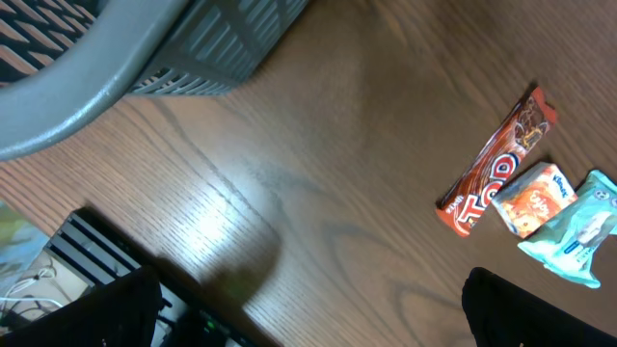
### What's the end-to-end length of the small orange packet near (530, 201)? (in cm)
7.7 centimeters

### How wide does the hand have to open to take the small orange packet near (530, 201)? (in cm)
5.3 centimeters

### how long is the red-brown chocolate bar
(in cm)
17.0 centimeters

